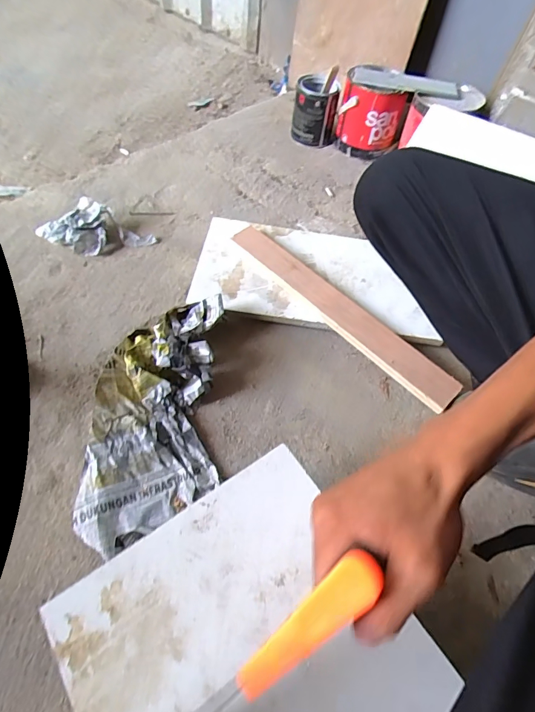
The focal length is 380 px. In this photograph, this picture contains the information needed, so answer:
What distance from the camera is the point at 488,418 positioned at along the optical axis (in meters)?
0.225

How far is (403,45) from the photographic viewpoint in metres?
1.036

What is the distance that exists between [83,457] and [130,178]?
62.8 centimetres

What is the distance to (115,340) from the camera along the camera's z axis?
613mm

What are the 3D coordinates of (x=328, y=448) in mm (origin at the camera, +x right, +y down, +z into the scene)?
(86, 131, 541)

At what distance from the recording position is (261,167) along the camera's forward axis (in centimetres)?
92.7

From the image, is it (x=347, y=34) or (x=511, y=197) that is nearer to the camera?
(x=511, y=197)

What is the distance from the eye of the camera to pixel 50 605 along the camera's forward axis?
0.334 metres

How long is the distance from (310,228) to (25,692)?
80.5cm

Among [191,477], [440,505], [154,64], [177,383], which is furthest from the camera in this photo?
[154,64]

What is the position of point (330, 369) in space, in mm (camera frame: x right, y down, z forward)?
(101, 22, 621)

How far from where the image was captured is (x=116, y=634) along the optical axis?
1.075 feet

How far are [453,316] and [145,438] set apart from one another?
0.421 meters

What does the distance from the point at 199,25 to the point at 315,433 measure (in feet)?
5.345

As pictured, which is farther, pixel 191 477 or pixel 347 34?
pixel 347 34

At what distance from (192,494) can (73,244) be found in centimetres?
49.1

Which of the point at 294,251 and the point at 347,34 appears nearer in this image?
the point at 294,251

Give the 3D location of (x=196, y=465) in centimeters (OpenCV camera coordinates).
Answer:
(-9.3, 14.3, 50.4)

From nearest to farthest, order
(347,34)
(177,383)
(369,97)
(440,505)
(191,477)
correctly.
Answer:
(440,505)
(191,477)
(177,383)
(369,97)
(347,34)

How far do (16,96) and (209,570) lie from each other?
1259 mm

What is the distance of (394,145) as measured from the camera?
39.20 inches

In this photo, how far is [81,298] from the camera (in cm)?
64.7

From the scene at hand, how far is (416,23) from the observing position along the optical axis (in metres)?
0.988
